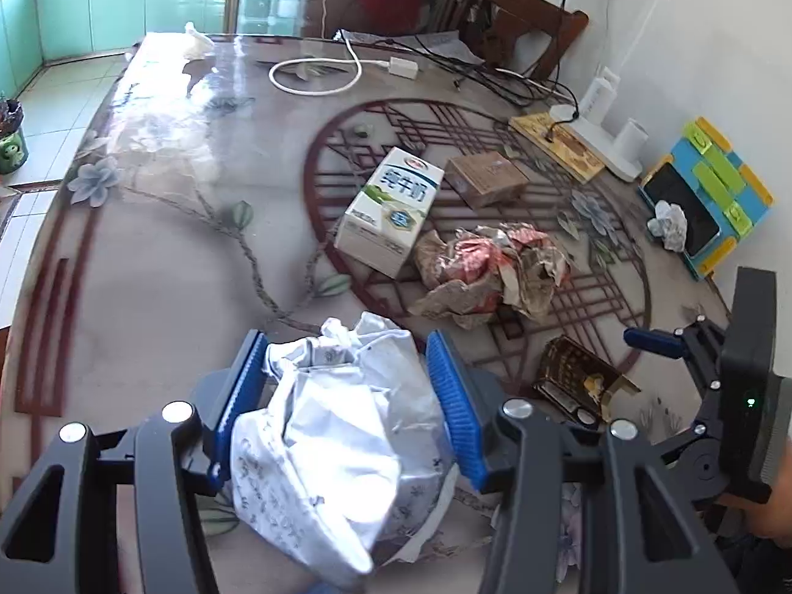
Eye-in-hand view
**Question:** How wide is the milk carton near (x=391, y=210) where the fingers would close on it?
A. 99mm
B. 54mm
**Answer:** B

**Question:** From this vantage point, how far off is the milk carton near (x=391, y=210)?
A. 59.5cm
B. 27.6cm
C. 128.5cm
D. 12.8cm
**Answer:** B

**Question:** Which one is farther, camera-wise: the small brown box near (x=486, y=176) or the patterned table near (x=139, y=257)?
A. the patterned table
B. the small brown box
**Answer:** B

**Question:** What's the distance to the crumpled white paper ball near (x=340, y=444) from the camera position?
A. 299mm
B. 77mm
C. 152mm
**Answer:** B

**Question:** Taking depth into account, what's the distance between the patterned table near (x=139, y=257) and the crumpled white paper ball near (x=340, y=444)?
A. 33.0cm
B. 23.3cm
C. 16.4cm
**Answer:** B

